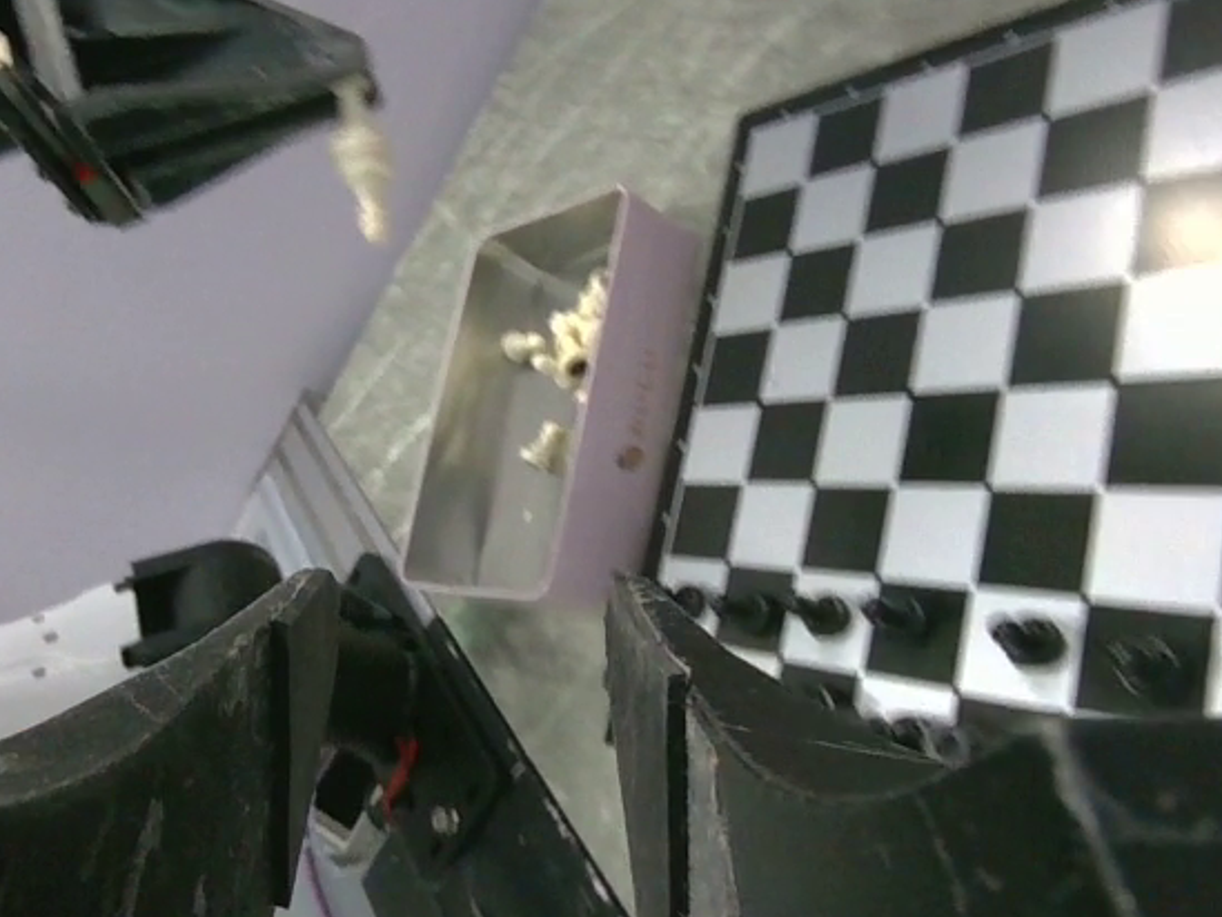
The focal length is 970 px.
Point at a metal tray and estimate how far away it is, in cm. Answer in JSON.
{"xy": [526, 537], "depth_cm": 48.5}
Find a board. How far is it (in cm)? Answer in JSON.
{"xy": [1056, 415], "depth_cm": 28.6}
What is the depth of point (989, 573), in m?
0.288
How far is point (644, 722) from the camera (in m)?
0.109
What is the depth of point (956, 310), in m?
0.322
